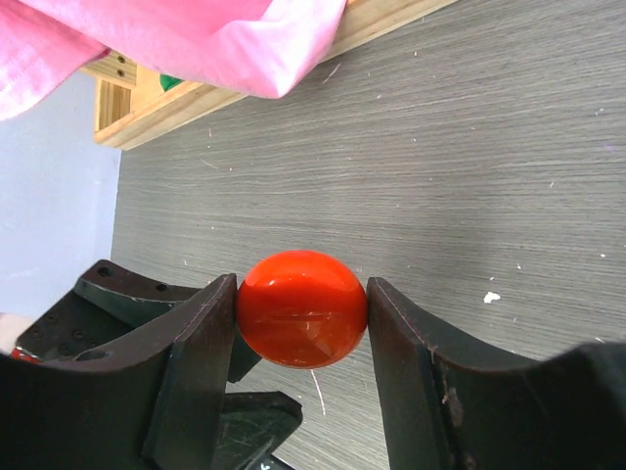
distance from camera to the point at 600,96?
22.7 centimeters.

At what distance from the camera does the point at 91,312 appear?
19.3 centimeters.

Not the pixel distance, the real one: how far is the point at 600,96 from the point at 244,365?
26.0 centimeters.

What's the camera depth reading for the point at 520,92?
25.5 centimeters.

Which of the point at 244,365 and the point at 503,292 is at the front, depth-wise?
The point at 244,365.

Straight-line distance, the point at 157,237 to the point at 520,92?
46.4 centimeters.

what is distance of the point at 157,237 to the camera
54.0 centimeters.

